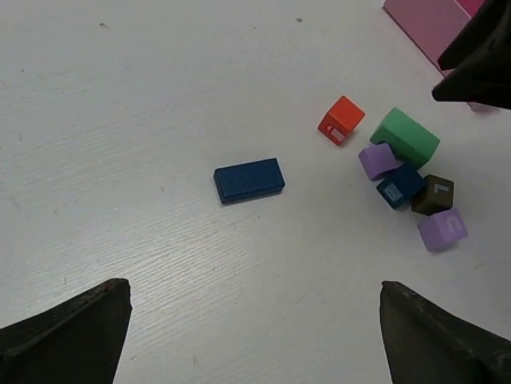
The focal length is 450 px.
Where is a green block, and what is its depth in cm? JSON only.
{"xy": [412, 143], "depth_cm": 44.3}
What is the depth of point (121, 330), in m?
0.142
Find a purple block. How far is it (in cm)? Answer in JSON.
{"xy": [440, 230], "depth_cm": 42.2}
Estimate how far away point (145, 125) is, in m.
0.412
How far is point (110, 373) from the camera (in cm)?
13.1
